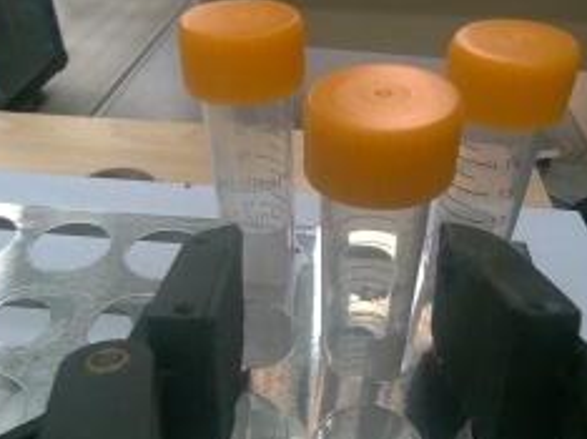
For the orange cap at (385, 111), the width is 0.020m.
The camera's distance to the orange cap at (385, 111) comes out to 0.068m.
